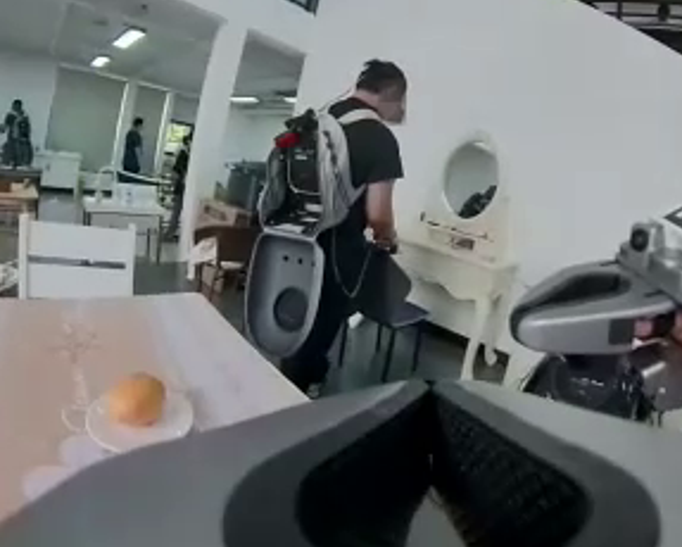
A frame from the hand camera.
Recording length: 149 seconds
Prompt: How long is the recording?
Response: The recording is 149 seconds long.

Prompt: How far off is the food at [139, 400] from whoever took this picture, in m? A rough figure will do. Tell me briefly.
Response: Around 0.5 m.

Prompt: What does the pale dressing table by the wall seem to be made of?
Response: Painted wood

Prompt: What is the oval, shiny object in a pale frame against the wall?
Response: It is a mirror.

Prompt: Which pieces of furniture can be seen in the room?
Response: Tables, chairs, a dressing table

